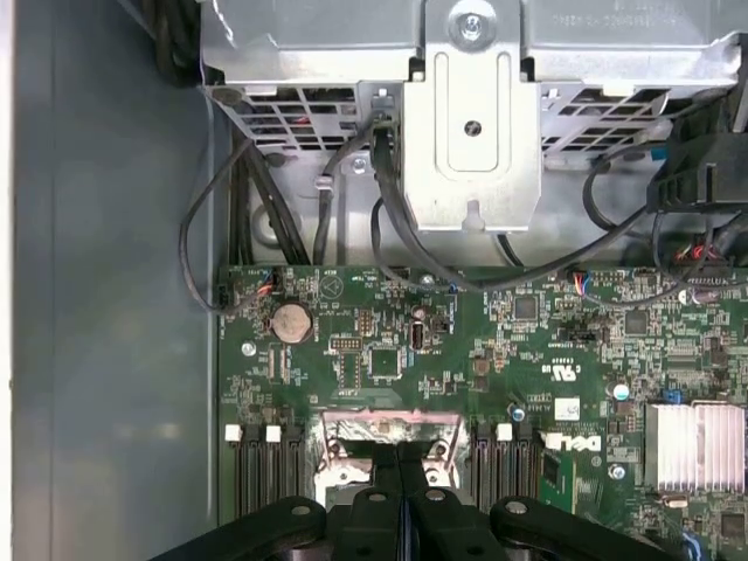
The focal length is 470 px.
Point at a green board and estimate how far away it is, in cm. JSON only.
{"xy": [531, 347], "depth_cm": 24.4}
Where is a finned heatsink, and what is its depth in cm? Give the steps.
Pixel: (694, 443)
Opposite edges: (695, 406), (695, 490)
Size in pixels = 490 - 406 = 84 px
Real size: about 4.3 cm
Depth = focal length * real size / size in pixels = 470 * 4.3 / 84 = 24.1 cm
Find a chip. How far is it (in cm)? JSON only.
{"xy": [526, 304], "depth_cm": 24.4}
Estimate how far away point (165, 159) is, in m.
0.191
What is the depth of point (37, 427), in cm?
11.1
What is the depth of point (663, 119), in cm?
19.9
